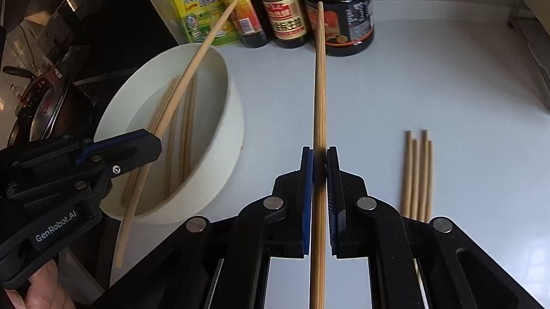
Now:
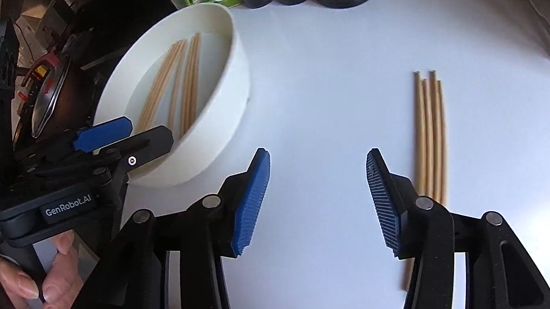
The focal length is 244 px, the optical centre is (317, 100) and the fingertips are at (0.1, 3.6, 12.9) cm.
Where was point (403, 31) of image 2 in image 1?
[399, 85]
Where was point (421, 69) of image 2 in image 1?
[413, 128]
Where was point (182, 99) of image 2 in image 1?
[181, 136]
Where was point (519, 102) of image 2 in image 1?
[509, 159]
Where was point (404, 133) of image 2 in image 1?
[391, 194]
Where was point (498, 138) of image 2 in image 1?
[484, 198]
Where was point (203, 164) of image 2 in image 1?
[200, 206]
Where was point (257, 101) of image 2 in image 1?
[251, 149]
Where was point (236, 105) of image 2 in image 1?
[232, 148]
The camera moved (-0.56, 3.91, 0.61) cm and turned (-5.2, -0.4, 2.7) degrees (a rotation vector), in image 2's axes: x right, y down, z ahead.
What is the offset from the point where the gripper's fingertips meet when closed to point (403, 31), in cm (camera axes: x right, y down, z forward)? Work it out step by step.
In image 1: (399, 85)
Lens distortion: too large to triangulate
Depth ≈ 31.3 cm
Right of the camera ≈ 11.8 cm
Down from the camera ≈ -9.5 cm
Offset = (right, down, depth) - fingertips = (11.8, -9.5, 31.3) - (0.1, 3.6, 12.9) = (11.7, -13.1, 18.4) cm
Would closing now pinch that exact spot? no
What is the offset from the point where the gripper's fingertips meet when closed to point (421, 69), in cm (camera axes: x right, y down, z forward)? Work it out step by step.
In image 1: (413, 128)
Lens distortion: too large to triangulate
Depth ≈ 27.5 cm
Right of the camera ≈ 12.5 cm
Down from the camera ≈ -3.7 cm
Offset = (right, down, depth) - fingertips = (12.5, -3.7, 27.5) - (0.1, 3.6, 12.9) = (12.4, -7.3, 14.6) cm
Would closing now pinch that exact spot? no
